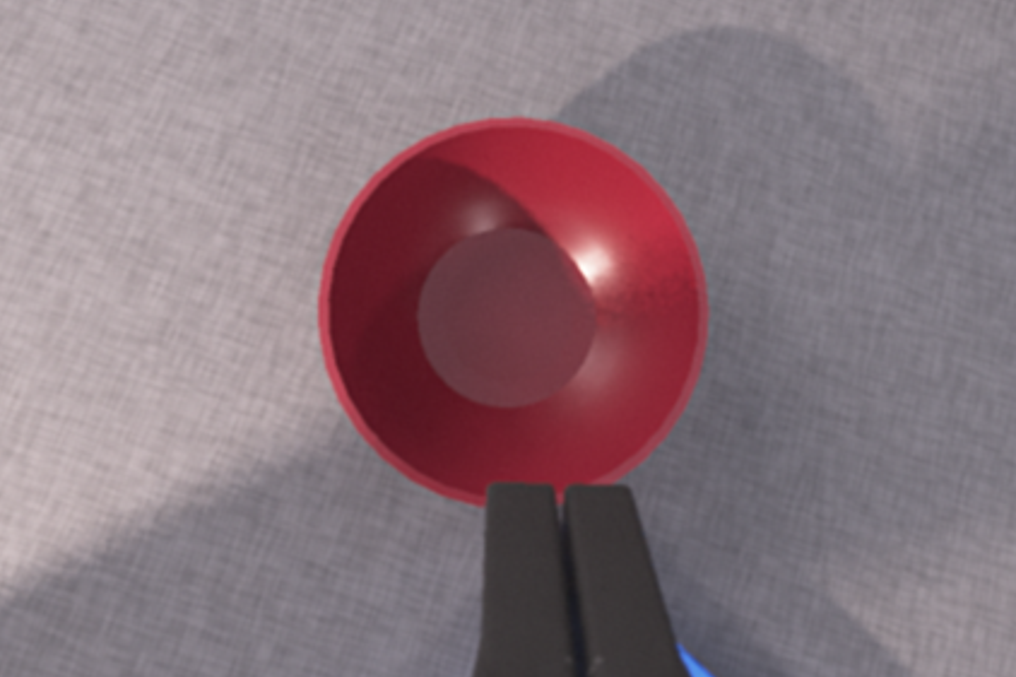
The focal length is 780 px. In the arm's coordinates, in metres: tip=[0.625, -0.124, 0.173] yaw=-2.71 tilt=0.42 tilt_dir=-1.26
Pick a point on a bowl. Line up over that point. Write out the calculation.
Bowl: at (511, 309)
Going straight down, the gripper lands at: (497, 443)
Gap right in the image: about 0.005 m
Gap up in the image: about 0.046 m
Image right, in the arm's axes = (cos(yaw), sin(yaw)) = (cos(-2.71), sin(-2.71)) = (-0.908, -0.418)
Image up, in the arm's axes = (-sin(yaw), cos(yaw)) = (0.418, -0.908)
Move = gap right * image right + gap up * image up = 0.005 * (-0.908, -0.418) + 0.046 * (0.418, -0.908) = (0.015, -0.044) m
Target = tip + move = (0.625, -0.124) + (0.015, -0.044) = (0.640, -0.168) m
Length of the move = sqrt(0.015^2 + (-0.044)^2) = 0.046 m
Lined up to begin with (within 0.02 m)? 0.046 >= 0.02, so no
